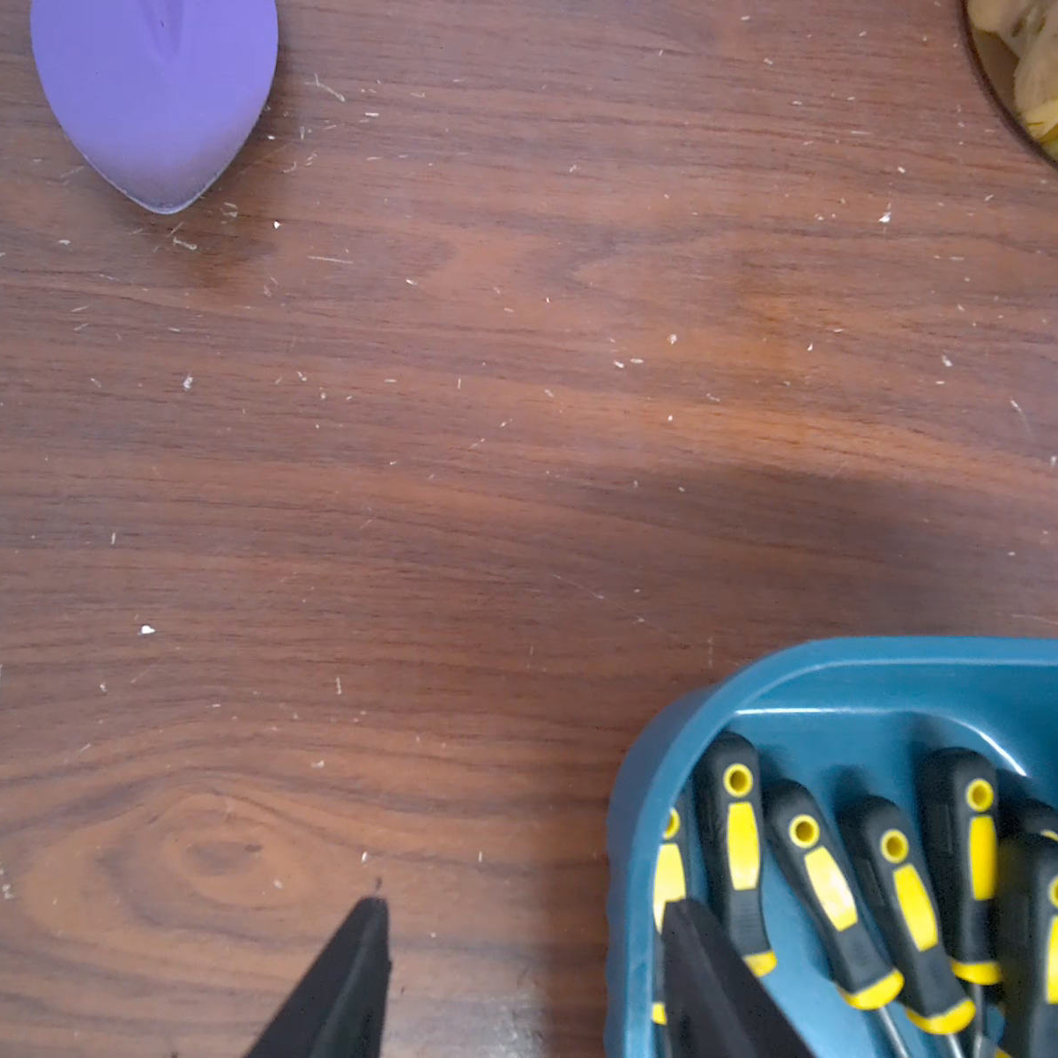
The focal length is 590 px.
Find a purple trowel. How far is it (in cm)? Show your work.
Location: (156, 71)
Edge pixels: (51, 107), (262, 107)
Size in pixels = 262 - 51 = 211 px
Physical size: about 6.0 cm
Distance from the camera = focal length * physical size / size in pixels = 590 * 6.0 / 211 = 16.8 cm
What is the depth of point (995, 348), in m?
0.213
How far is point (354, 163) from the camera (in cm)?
19.6
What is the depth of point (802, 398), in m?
0.202
